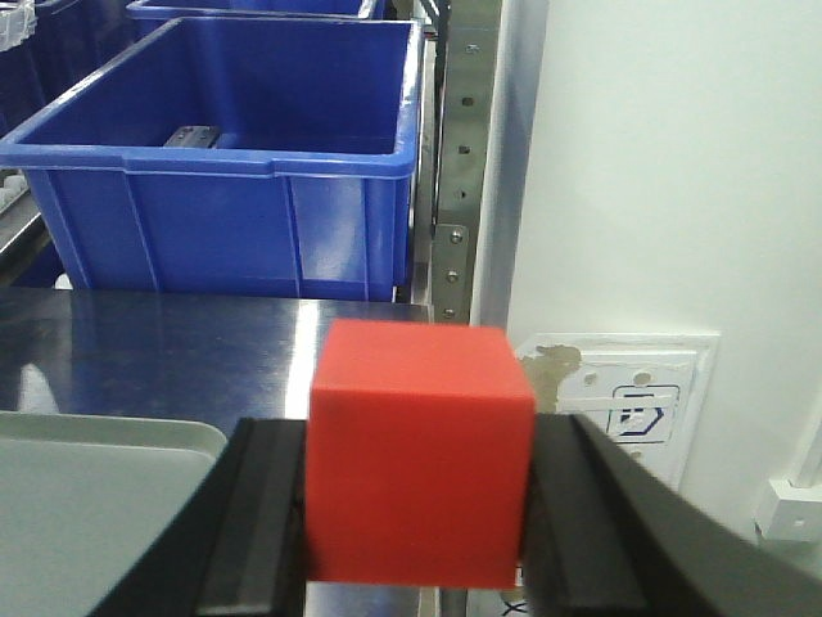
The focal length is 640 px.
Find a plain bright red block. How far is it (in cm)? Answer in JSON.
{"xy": [420, 420], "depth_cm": 9.2}
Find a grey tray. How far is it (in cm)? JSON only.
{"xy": [93, 487], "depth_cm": 37.6}
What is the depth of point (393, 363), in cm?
10.2
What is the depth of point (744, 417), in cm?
91.6
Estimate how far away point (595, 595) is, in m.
0.083
